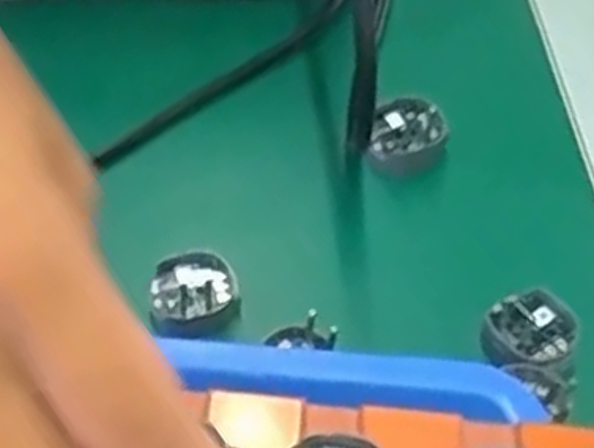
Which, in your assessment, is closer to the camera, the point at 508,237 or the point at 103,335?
the point at 103,335

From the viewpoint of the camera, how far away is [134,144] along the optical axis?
1.267 feet

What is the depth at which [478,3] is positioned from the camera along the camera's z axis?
447mm

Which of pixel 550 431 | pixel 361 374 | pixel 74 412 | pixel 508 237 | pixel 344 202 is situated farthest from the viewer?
pixel 508 237

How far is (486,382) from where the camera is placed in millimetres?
308

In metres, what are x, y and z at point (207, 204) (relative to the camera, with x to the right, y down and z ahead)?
(-0.033, -0.007, 0.384)

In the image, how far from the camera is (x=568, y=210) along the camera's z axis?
43.5 cm

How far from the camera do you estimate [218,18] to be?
0.44 m

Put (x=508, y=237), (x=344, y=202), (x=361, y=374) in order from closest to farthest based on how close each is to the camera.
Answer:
1. (x=361, y=374)
2. (x=344, y=202)
3. (x=508, y=237)

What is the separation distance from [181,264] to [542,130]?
176 mm

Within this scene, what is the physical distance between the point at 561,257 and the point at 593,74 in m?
0.07

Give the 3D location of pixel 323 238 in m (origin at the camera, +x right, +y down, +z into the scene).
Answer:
(0.009, 0.005, 0.384)

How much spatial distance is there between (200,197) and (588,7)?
0.594 ft

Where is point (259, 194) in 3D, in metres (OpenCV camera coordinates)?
(-0.014, -0.011, 0.388)

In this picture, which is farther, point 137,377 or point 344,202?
point 344,202

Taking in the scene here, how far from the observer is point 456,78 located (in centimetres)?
44.7

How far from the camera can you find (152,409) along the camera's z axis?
0.576ft

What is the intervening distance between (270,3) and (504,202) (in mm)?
125

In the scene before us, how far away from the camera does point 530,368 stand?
1.076 feet

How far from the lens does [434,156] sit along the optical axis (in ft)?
1.24

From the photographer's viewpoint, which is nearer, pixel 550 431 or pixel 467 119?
pixel 550 431

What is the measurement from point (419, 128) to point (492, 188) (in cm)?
7.9
